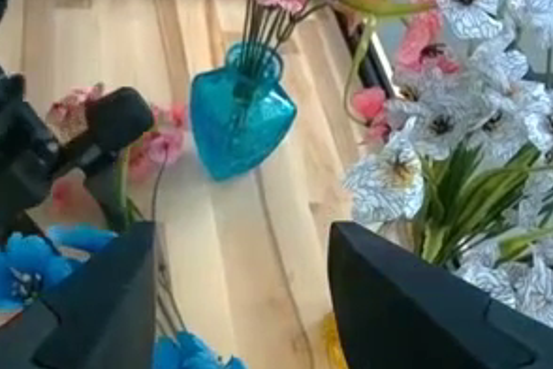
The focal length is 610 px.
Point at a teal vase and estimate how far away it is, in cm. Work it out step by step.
Location: (243, 106)
Opposite edges: (193, 123), (286, 95)
Size in the image = sqrt((286 - 193)^2 + (123 - 95)^2) = 97 px
Actual size ≈ 8.2 cm
Distance from the camera = focal length * actual size / size in the image = 610 * 8.2 / 97 = 51.6 cm
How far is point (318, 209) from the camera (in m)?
0.549
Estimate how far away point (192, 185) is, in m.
0.545
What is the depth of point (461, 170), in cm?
24.9
